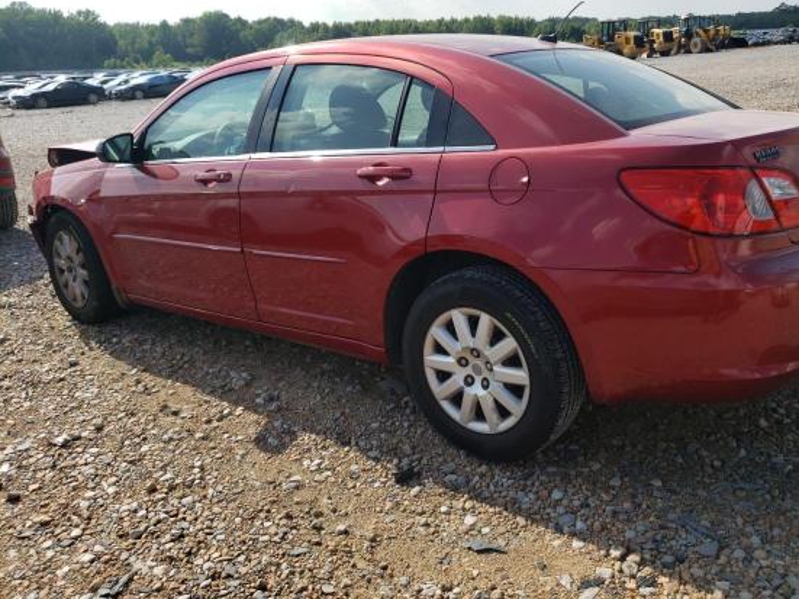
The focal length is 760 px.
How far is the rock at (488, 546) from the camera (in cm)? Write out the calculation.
Opposite edges: (465, 543), (506, 550)
Physical span ≈ 14.4 cm
Apparent span = √((506 - 465)² + (550 - 543)²) = 42 px
Distance from the camera = focal length · physical span / apparent span = 760 · 14.4 / 42 = 260.6 cm
